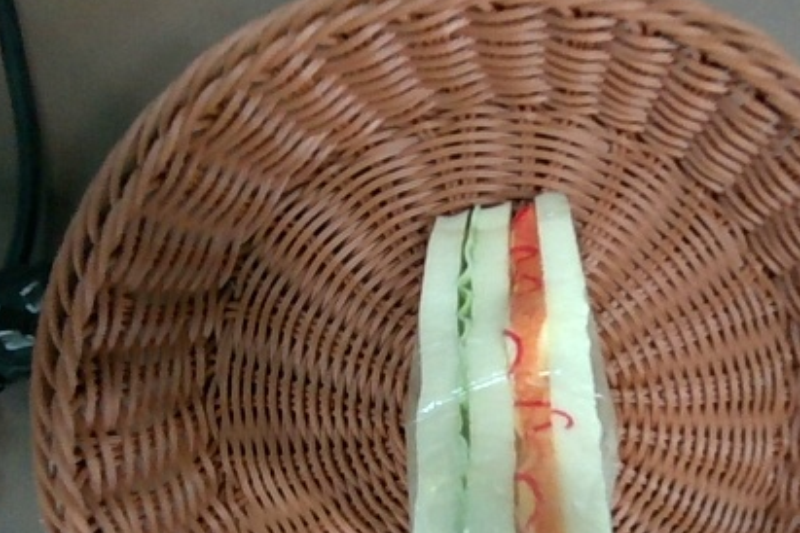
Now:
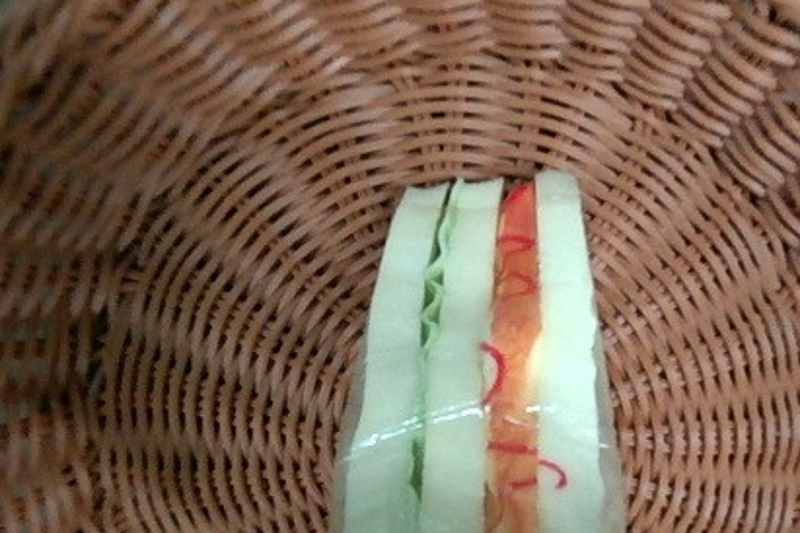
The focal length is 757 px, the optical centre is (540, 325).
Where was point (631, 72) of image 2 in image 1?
[604, 107]
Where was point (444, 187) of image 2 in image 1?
[465, 213]
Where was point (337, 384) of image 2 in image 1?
[397, 375]
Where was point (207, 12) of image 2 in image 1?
[276, 103]
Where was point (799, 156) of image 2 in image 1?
[743, 160]
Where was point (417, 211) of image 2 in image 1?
[446, 234]
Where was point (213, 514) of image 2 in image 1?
[310, 486]
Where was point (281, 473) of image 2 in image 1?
[360, 449]
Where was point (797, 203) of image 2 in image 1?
[747, 196]
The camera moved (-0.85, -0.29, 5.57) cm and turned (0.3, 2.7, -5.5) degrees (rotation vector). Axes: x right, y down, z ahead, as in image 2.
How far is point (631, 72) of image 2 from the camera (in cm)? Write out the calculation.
Match in image 1: (604, 107)
Lens distortion: small
Without the rotation = (604, 107) rotated by (-0.3, -2.7, 5.5) degrees = (588, 117)
Shift in y = 117 - 72 = 45 px
Pixels from centre = 117 - 325 = -208 px
Depth = (focal length * move down - pixels from centre * move ahead) / shift = (757 * (-0.29) - (-208) * 5.57) / 45 = (-219.53 - (-1158.56)) / 45 = 939.03 / 45 = 20.9 cm
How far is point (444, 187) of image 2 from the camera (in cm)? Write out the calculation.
Match in image 1: (465, 213)
Lens distortion: small
Without the rotation = (465, 213) rotated by (-0.3, -2.7, 5.5) degrees = (440, 208)
Shift in y = 208 - 187 = 21 px
Pixels from centre = 208 - 325 = -117 px
Depth = (focal length * move down - pixels from centre * move ahead) / shift = (757 * (-0.29) - (-117) * 5.57) / 21 = (-219.53 - (-651.69)) / 21 = 432.16 / 21 = 20.6 cm
